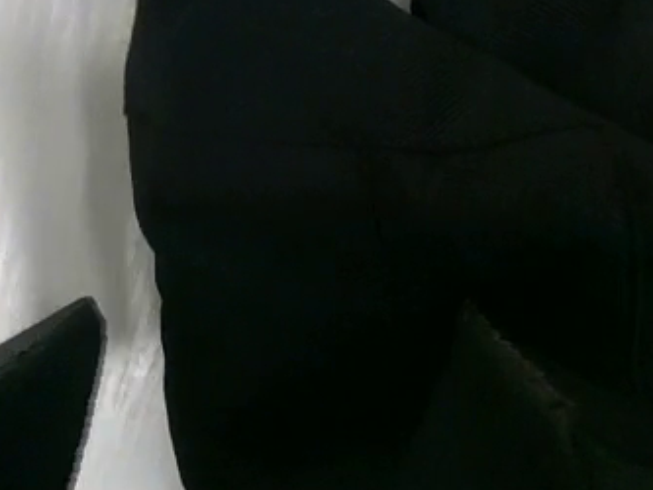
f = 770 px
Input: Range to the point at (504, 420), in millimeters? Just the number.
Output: 116
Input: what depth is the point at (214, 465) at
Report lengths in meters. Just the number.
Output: 0.149
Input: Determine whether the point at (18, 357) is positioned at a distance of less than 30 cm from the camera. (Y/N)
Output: Y
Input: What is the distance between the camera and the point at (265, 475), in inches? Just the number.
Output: 5.8
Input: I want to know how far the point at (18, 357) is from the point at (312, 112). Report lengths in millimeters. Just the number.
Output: 63
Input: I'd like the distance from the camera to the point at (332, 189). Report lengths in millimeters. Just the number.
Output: 136
